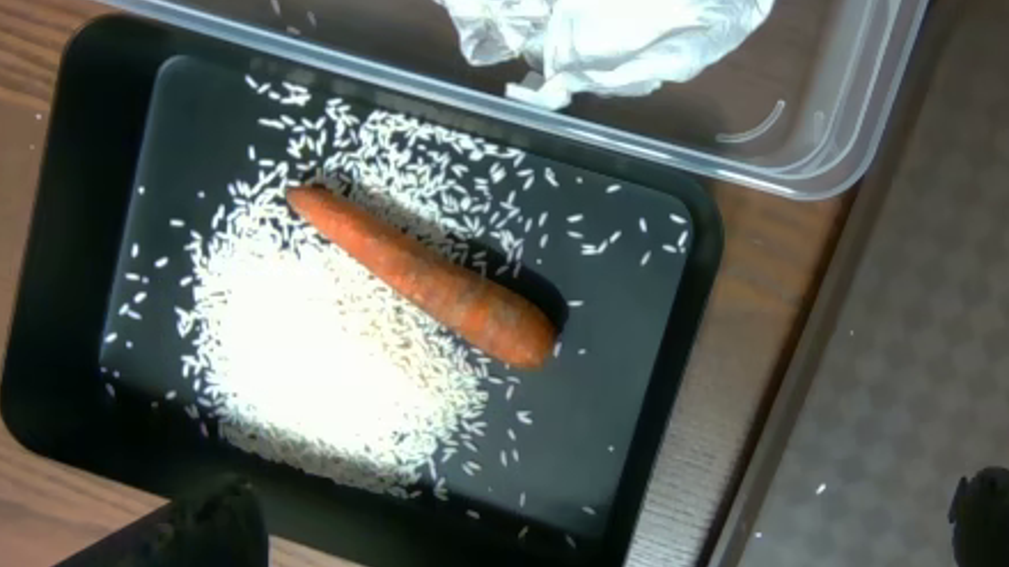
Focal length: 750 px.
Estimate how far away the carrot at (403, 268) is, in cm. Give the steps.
True size ≈ 12.6 cm
Edges: (292, 207), (548, 349)
Size in the image = √((548 − 292)² + (349 − 207)²) = 293 px
Distance = focal length × true size / size in the image = 750 × 12.6 / 293 = 32.3 cm
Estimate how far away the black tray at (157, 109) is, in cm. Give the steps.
True size ≈ 27.9 cm
Edges: (33, 231), (667, 414)
Size in the image = √((667 − 33)² + (414 − 231)²) = 660 px
Distance = focal length × true size / size in the image = 750 × 27.9 / 660 = 31.7 cm
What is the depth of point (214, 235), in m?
0.335
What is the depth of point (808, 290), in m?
0.316
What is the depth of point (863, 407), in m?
0.315
